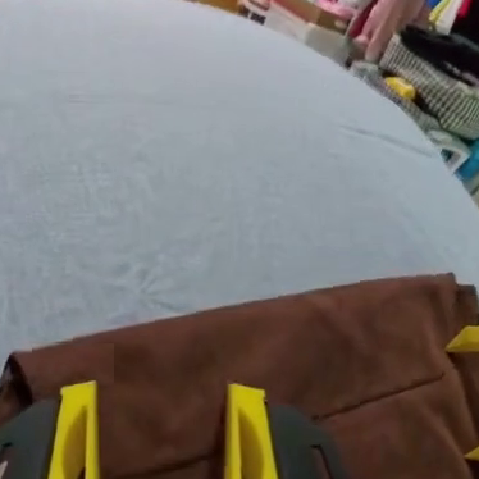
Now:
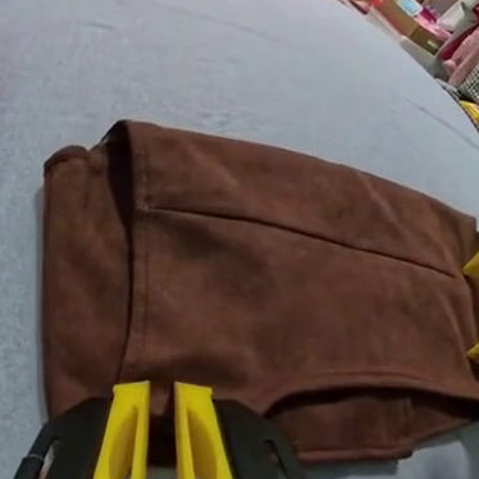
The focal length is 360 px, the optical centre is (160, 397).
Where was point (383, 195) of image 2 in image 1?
[352, 315]
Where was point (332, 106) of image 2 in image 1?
[267, 182]
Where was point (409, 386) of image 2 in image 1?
out of view
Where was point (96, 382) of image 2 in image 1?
out of view
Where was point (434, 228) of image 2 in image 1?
[413, 322]
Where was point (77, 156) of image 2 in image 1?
out of view
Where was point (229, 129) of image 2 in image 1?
[154, 281]
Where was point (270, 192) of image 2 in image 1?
[219, 394]
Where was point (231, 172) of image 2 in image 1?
[166, 389]
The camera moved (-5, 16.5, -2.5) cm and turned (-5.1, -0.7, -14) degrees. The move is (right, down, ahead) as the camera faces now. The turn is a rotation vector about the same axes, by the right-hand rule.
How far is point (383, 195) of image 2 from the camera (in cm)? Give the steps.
Same point in image 1: (352, 315)
Lens distortion: too large to triangulate
Estimated depth ≈ 30.6 cm
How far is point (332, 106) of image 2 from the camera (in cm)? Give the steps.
Same point in image 1: (267, 182)
Lens distortion: too large to triangulate
Estimated depth ≈ 38.5 cm
